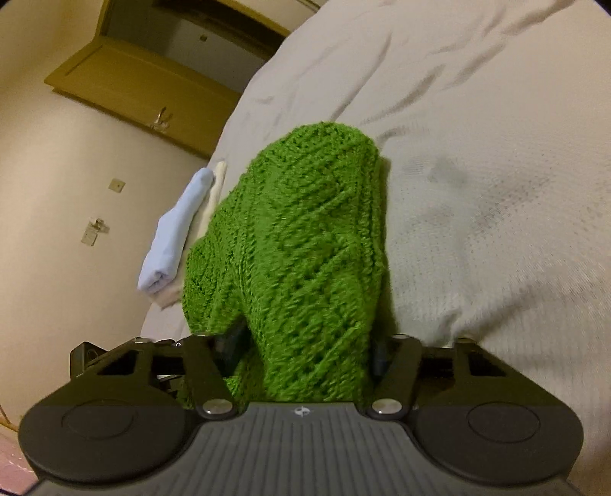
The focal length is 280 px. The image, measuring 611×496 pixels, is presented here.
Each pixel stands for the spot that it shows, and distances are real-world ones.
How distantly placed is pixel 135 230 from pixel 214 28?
2071 millimetres

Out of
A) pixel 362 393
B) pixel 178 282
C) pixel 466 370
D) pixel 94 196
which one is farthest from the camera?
pixel 94 196

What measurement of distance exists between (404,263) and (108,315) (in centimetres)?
157.4

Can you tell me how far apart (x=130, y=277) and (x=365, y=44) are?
153.2 cm

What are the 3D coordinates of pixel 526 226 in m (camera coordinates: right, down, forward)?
(0.082, -0.014, 0.083)

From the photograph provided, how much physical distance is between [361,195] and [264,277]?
2.66 inches

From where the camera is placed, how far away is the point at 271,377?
111 mm

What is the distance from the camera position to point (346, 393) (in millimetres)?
104

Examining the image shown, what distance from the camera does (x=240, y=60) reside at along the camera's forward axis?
84.57 inches

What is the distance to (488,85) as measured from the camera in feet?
0.403

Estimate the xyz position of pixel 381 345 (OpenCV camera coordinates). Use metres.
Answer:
(0.025, 0.028, 0.092)

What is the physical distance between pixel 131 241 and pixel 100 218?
241mm

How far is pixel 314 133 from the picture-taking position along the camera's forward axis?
0.500ft

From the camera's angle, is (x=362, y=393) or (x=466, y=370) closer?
(x=466, y=370)

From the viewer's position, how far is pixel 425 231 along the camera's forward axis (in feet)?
0.417

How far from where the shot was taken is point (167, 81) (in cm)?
150.9

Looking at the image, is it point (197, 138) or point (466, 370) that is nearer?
point (466, 370)

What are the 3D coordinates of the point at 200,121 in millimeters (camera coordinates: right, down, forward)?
(-708, -950, 1633)

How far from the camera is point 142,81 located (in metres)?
1.404

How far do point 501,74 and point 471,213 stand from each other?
10.6 centimetres

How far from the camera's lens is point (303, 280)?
12.2cm

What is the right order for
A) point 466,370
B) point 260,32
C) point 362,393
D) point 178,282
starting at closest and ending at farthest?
point 466,370
point 362,393
point 178,282
point 260,32

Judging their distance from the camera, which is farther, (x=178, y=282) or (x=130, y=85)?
(x=130, y=85)
